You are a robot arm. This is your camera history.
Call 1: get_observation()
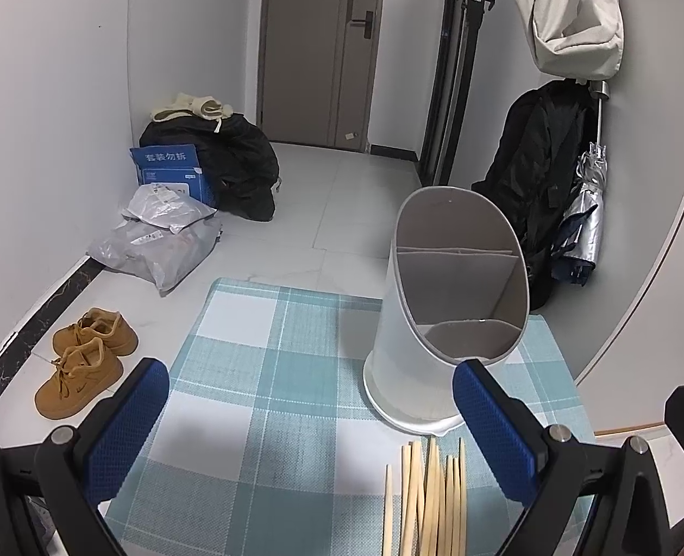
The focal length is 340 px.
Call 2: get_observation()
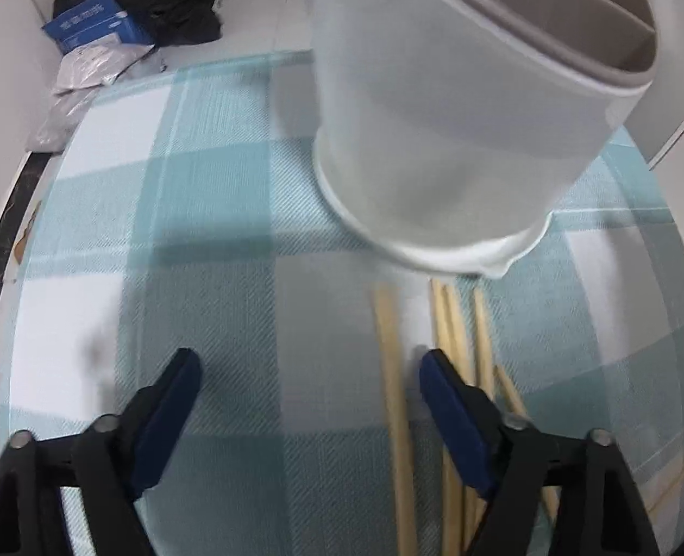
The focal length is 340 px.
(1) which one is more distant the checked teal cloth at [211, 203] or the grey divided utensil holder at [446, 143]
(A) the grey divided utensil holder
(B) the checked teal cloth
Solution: (B) the checked teal cloth
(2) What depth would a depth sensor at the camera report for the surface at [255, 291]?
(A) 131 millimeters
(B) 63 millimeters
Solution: (A) 131 millimeters
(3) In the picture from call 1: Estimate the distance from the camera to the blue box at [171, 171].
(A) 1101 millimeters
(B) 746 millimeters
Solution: (A) 1101 millimeters
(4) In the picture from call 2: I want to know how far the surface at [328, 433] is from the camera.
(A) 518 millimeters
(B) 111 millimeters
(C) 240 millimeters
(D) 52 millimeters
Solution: (B) 111 millimeters
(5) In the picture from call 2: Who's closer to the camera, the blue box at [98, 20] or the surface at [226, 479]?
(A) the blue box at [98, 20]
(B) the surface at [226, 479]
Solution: (B) the surface at [226, 479]
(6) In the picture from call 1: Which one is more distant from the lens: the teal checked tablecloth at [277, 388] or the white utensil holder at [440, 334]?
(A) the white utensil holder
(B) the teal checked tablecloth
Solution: (B) the teal checked tablecloth
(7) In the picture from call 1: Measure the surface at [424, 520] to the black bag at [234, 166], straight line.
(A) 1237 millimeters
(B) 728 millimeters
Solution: (A) 1237 millimeters
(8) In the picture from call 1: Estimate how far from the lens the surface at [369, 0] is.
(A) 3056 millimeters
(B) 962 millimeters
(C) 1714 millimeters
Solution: (C) 1714 millimeters
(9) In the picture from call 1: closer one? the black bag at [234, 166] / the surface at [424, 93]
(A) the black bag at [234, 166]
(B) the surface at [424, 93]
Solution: (A) the black bag at [234, 166]
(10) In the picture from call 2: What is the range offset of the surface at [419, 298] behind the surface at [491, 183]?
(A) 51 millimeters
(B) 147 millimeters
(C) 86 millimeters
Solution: (A) 51 millimeters
